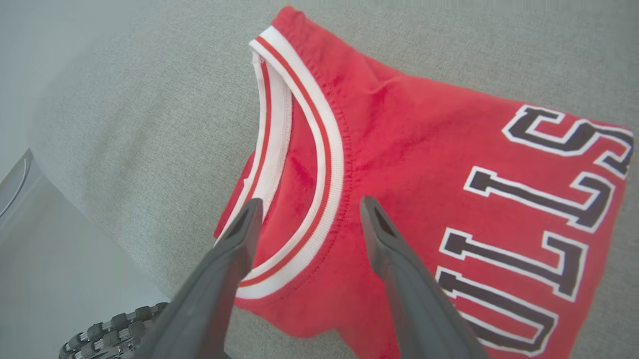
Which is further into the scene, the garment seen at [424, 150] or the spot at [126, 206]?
spot at [126, 206]

